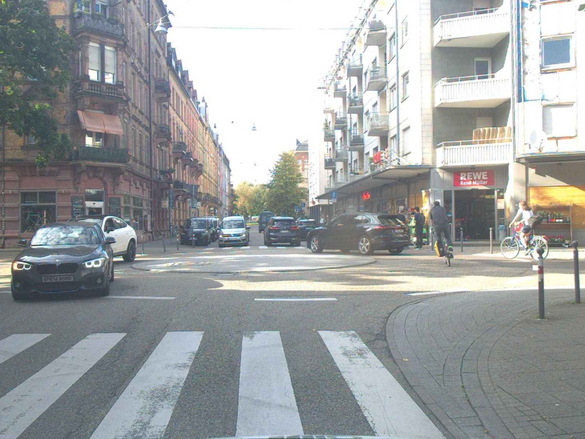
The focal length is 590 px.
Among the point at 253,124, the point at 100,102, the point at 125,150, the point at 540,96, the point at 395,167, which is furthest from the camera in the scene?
the point at 253,124

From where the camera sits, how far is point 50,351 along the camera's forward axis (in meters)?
6.69

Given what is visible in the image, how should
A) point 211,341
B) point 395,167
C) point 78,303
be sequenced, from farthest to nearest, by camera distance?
point 395,167, point 78,303, point 211,341

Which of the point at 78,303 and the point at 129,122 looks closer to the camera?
the point at 78,303

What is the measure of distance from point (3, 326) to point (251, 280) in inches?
255

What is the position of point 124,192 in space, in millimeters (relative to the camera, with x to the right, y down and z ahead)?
(-9938, -1499, 34853)

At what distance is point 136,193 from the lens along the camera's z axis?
131 ft

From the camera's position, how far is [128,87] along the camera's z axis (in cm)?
3675

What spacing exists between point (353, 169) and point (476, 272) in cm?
2873

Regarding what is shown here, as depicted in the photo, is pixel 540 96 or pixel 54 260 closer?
pixel 54 260

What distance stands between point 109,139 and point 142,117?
8.29 m

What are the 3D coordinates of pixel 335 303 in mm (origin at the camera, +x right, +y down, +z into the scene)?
(759, 1402, 10354)

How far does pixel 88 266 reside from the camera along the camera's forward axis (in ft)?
36.4

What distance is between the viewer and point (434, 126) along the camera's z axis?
2817cm

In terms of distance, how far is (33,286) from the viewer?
35.9 feet

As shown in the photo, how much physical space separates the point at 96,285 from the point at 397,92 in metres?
24.5

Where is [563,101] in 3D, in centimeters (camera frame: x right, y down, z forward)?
(1150, -477, 2517)

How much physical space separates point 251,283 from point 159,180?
115 feet

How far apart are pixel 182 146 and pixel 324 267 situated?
1759 inches

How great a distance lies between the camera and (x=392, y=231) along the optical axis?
22.2 metres

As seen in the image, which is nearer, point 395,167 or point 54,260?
point 54,260

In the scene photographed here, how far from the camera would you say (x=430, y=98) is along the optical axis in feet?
92.4

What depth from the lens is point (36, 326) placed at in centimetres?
813
